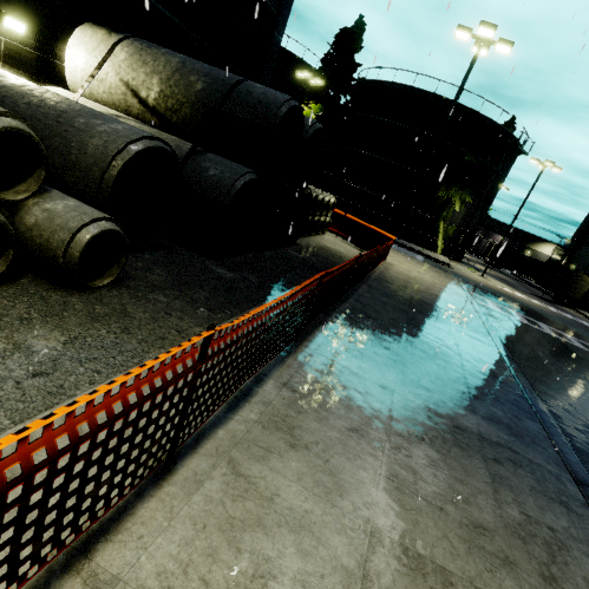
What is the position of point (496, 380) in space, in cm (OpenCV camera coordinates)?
(400, 173, 720)

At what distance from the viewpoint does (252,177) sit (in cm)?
839

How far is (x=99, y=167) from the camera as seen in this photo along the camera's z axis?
5781 mm

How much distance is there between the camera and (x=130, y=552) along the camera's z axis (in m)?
2.04

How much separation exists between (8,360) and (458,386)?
19.8 ft

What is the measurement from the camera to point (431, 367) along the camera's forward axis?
6.54 m

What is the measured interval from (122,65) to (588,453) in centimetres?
1242

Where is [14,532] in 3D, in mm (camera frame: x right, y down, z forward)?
(-1087, 935, 1448)

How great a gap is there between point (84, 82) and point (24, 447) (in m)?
10.8

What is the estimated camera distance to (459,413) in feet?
17.1

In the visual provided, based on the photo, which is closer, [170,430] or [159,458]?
[170,430]

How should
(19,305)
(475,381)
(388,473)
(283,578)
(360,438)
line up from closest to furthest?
(283,578) → (388,473) → (360,438) → (19,305) → (475,381)

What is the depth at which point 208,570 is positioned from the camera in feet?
6.84

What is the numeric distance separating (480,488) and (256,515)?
2.56 m

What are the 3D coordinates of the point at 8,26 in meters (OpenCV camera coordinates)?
(-6.23, -5.81, 8.99)

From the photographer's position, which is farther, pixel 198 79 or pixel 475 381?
pixel 198 79

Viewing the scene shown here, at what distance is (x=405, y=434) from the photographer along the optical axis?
418 centimetres

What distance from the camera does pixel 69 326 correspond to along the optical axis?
4.11 metres

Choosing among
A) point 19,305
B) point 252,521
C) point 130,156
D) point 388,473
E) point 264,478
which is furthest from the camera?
point 130,156

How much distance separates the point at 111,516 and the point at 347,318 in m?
5.72

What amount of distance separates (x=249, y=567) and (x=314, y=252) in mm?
11913

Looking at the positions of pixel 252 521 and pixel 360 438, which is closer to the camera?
pixel 252 521

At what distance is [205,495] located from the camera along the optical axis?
8.37 feet
